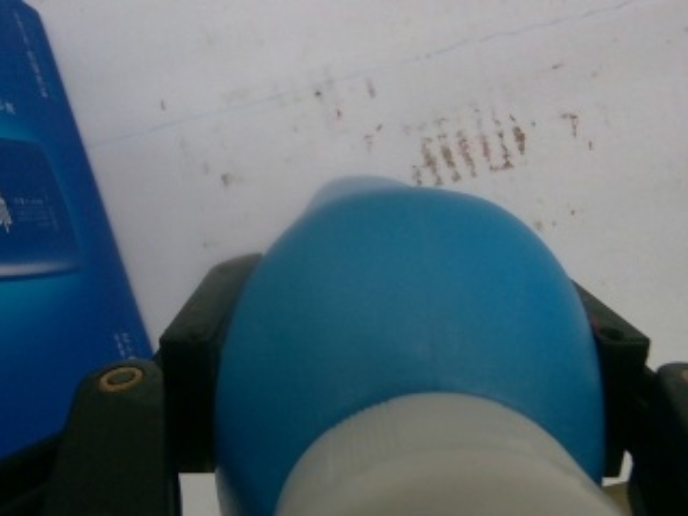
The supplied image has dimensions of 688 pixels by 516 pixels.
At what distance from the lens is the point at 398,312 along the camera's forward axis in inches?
2.70

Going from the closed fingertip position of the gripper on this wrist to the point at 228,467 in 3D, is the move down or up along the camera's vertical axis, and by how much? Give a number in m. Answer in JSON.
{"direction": "down", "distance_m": 0.024}

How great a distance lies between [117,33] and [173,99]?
51 mm

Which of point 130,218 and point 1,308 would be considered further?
point 130,218

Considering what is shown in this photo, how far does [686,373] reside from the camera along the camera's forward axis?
69 mm

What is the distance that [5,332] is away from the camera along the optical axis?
0.180m

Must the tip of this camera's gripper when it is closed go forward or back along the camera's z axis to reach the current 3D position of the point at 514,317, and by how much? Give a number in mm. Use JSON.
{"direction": "back", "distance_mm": 43}

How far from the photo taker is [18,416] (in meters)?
0.176

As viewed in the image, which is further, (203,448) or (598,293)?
(598,293)

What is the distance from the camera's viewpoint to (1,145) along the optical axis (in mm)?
205

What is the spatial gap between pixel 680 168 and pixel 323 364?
0.313 metres

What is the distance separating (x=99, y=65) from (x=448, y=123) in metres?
0.213

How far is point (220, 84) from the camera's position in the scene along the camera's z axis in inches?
10.98

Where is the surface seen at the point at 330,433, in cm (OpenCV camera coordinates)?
(-0.2, 2.3, 6.0)

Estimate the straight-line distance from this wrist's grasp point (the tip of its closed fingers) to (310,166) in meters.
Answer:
0.185

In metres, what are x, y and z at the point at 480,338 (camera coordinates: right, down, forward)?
(0.020, 0.012, 0.068)

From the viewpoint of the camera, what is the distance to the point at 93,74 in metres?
0.277

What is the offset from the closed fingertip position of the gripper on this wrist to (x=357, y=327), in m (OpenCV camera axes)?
(-0.006, 0.003, -0.045)

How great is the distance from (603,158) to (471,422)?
0.933ft

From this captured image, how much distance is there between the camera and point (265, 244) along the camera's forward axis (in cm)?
29.1

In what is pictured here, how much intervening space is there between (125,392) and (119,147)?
25.7 cm

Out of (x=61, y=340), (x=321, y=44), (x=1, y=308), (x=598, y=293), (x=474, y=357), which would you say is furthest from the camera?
(x=598, y=293)

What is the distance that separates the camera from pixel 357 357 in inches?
2.62

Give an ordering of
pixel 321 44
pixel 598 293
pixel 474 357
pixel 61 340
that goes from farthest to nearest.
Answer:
pixel 598 293
pixel 321 44
pixel 61 340
pixel 474 357

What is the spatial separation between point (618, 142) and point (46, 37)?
1.147 ft

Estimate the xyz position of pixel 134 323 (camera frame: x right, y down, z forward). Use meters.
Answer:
(-0.129, 0.040, 0.283)
